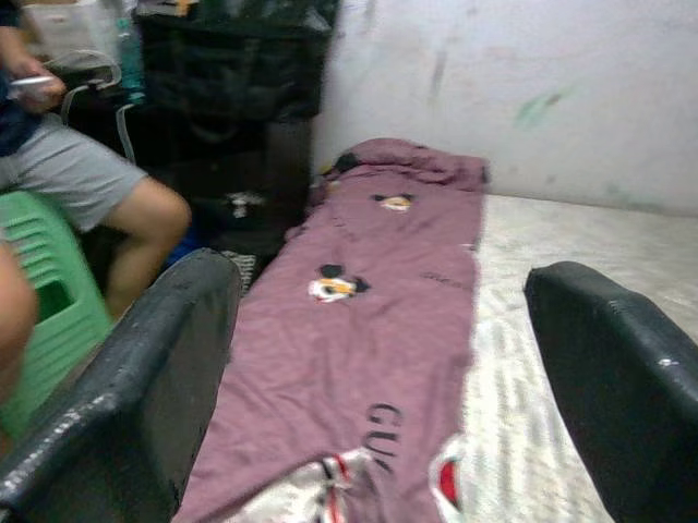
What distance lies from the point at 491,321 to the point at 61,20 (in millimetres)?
1417

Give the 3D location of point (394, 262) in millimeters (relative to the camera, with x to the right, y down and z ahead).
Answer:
(95, 11, 937)

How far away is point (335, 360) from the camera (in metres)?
0.664

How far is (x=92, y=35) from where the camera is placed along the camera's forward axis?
1.270 metres

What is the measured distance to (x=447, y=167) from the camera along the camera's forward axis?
135.0 cm

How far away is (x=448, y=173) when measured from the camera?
1346 mm

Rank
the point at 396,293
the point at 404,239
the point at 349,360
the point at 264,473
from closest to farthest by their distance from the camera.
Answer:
1. the point at 264,473
2. the point at 349,360
3. the point at 396,293
4. the point at 404,239

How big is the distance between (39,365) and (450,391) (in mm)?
870

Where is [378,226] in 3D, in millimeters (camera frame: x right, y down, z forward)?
(74, -75, 1095)

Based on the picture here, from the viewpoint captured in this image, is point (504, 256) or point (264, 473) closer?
point (264, 473)

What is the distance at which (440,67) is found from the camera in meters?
1.334

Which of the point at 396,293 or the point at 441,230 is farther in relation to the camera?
the point at 441,230

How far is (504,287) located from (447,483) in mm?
509

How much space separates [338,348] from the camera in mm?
689

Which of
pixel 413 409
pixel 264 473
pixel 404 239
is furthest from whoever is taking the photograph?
pixel 404 239

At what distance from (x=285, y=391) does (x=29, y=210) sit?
692mm

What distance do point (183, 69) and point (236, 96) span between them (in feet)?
0.480

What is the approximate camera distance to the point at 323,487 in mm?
440

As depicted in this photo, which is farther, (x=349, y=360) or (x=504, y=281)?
(x=504, y=281)

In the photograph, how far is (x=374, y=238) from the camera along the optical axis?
1.035 m

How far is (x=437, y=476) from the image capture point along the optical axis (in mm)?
489

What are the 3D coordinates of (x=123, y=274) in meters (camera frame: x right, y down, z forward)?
(-0.546, 0.042, 1.073)

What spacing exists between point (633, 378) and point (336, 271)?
840 millimetres
